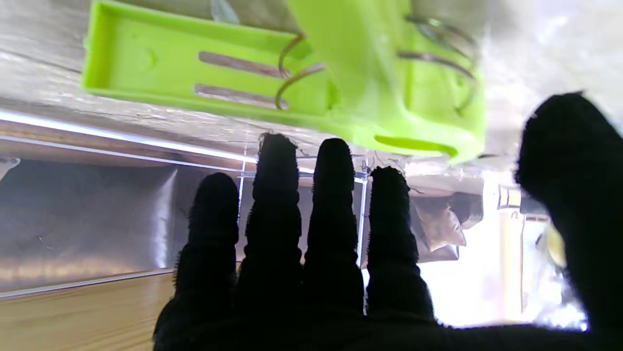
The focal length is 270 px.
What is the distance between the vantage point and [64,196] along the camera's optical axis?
0.399 metres

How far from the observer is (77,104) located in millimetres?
199

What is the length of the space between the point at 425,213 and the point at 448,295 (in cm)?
25.5

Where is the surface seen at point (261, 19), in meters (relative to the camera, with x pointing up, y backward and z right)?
(0.050, -0.085, -0.016)

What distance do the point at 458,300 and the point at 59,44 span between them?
3.277 feet

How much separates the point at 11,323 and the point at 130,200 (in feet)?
0.808

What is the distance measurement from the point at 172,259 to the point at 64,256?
5.75 inches

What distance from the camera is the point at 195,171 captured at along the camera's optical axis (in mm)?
507

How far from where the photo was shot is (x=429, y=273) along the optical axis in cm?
77.5

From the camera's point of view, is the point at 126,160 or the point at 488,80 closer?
the point at 488,80

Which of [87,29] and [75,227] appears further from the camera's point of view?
[75,227]

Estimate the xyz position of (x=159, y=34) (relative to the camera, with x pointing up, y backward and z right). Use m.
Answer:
(0.047, -0.088, -0.051)

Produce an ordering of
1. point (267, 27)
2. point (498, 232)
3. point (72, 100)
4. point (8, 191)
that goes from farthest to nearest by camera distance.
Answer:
1. point (498, 232)
2. point (8, 191)
3. point (72, 100)
4. point (267, 27)

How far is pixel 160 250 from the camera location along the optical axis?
0.452m

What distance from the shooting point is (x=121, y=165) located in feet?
1.469

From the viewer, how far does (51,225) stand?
386 millimetres

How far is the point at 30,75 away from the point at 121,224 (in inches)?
13.71

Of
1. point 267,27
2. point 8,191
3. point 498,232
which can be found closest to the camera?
point 267,27

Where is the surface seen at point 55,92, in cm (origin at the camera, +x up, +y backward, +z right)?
(5.6, -17.7, -17.4)

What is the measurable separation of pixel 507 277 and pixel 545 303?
0.704 ft

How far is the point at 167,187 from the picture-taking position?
47.7 cm

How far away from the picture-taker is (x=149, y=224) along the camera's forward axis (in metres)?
0.451

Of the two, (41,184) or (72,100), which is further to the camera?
(41,184)
